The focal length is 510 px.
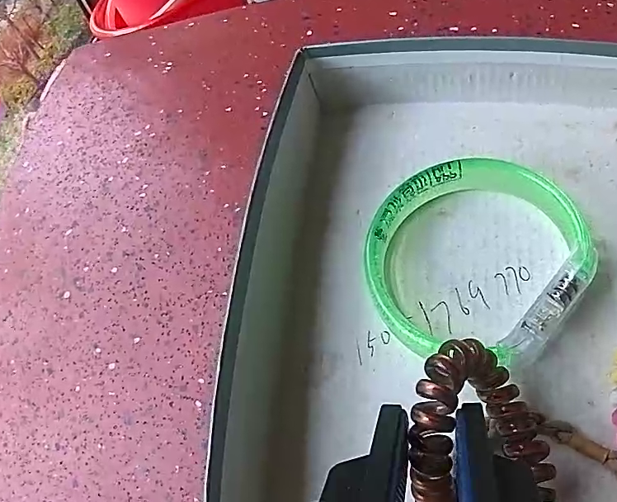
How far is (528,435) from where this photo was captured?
0.394 feet

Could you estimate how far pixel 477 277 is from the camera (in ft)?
0.54

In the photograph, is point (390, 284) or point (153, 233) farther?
point (153, 233)

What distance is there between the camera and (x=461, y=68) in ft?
0.62

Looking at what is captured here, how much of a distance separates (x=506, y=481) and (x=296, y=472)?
0.08 metres

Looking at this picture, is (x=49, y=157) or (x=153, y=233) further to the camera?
(x=49, y=157)

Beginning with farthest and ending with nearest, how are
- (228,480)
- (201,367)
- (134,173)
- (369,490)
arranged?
(134,173) → (201,367) → (228,480) → (369,490)

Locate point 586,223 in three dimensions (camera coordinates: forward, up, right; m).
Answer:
(0.161, 0.011, 0.098)

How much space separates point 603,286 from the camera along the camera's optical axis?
149mm

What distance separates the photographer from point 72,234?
234mm

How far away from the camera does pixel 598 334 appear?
0.14 meters

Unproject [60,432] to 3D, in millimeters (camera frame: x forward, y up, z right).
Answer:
(186, -71, -108)

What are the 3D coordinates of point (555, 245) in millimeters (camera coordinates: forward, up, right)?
(161, 3, 85)

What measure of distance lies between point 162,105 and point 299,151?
0.361 ft

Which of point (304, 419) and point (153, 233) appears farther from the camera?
point (153, 233)

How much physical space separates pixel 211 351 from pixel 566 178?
0.15m

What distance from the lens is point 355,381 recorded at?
0.522 feet

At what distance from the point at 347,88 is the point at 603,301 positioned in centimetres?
13.3

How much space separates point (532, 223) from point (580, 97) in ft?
0.22

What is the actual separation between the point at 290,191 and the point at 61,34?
3.600ft

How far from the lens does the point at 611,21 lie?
216 millimetres

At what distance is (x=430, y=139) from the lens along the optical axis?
0.645 ft

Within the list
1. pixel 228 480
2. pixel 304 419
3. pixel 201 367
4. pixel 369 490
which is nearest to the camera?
pixel 369 490
